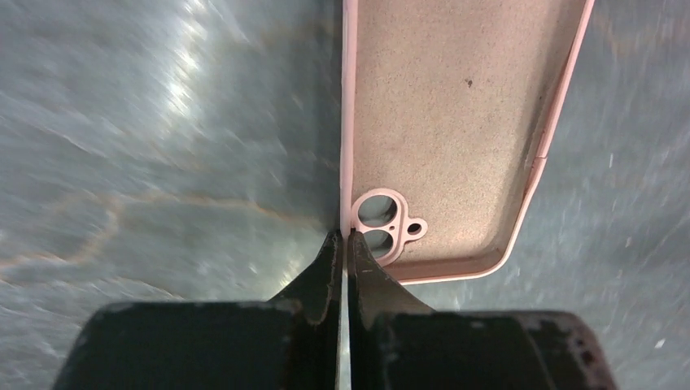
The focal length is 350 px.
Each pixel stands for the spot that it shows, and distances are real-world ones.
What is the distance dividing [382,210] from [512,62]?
7.5cm

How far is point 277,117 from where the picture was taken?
4.84 inches

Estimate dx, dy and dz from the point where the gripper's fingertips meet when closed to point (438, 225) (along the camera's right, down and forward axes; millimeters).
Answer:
(41, -5, 9)

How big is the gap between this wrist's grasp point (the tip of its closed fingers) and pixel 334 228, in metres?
0.008

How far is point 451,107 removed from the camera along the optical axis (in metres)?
0.13

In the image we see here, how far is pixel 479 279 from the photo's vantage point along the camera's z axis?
18.7cm

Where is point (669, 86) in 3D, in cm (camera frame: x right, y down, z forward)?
(13.0, -4.5, 14.2)

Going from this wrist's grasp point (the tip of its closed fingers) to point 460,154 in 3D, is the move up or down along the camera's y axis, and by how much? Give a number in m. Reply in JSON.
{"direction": "up", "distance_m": 0.035}

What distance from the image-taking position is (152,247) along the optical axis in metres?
0.14

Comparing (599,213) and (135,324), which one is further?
(599,213)

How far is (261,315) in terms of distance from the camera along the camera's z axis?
0.03 metres

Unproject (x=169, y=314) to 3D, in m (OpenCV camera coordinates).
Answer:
(-0.017, 0.011, 0.033)

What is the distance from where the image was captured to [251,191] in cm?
13.7

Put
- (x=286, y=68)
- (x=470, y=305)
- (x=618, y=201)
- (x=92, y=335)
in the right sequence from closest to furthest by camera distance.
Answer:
(x=92, y=335) → (x=286, y=68) → (x=618, y=201) → (x=470, y=305)

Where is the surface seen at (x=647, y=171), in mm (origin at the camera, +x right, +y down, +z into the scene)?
(141, -12, 166)

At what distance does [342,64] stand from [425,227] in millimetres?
80

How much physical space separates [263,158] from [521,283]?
0.513ft

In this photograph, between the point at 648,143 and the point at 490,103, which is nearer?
the point at 490,103

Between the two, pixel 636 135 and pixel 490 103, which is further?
pixel 636 135

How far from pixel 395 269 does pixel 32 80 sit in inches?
5.91

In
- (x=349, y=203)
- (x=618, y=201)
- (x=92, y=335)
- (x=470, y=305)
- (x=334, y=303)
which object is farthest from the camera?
(x=470, y=305)

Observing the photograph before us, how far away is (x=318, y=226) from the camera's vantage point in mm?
151

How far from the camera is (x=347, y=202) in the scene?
140 millimetres

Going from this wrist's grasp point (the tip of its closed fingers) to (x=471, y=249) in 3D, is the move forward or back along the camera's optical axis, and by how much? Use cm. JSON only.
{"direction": "forward", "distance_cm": 2.0}

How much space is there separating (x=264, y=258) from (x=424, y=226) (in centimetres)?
7.2

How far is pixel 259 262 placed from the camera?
6.16 inches

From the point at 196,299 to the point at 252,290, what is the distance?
0.03m
